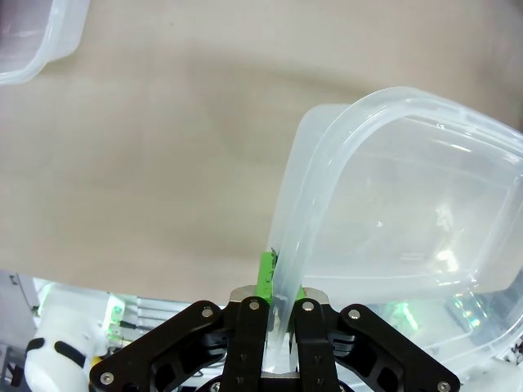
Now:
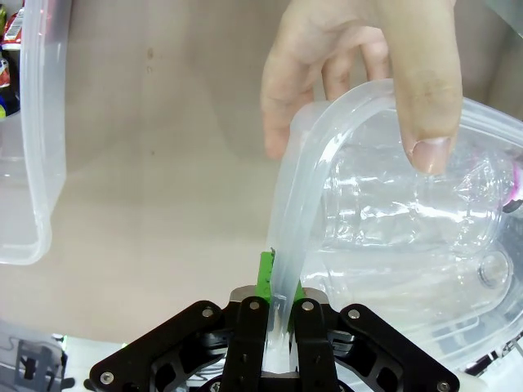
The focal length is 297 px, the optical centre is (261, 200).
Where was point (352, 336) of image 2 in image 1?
on the gripper
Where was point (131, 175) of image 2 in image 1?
[144, 47]
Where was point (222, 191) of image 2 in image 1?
[234, 67]
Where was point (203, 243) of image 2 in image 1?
[209, 132]
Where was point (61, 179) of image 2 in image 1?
[73, 52]
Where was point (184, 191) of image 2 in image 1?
[195, 65]
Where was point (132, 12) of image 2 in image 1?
out of view
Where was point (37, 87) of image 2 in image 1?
out of view
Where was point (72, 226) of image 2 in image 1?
[70, 109]
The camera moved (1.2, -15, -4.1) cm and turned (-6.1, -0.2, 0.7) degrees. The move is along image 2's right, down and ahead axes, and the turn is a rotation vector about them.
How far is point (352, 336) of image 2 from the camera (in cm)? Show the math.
In image 1: it moves with the camera, so can't triangulate
Estimated depth ~ 9.8 cm
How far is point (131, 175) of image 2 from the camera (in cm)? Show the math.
In image 1: (144, 47)
Lens distortion: too large to triangulate
Estimated depth ~ 27.1 cm
